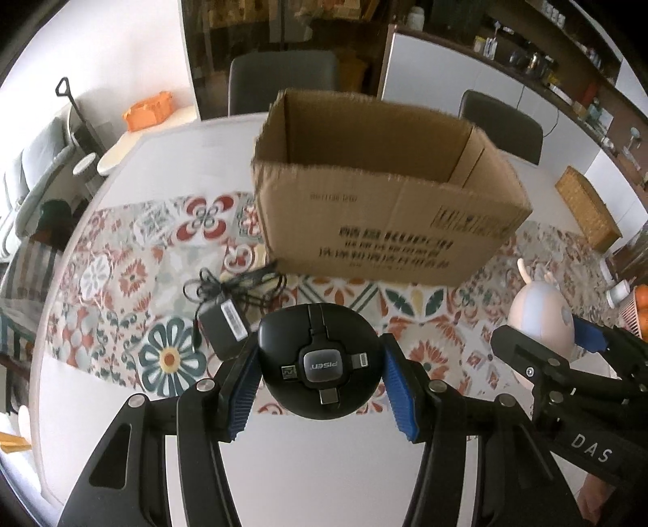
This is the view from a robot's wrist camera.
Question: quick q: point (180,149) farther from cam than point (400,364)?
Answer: yes

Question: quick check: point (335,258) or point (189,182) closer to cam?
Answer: point (335,258)

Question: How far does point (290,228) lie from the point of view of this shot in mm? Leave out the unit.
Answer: 201

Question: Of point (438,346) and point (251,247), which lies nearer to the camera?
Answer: point (438,346)

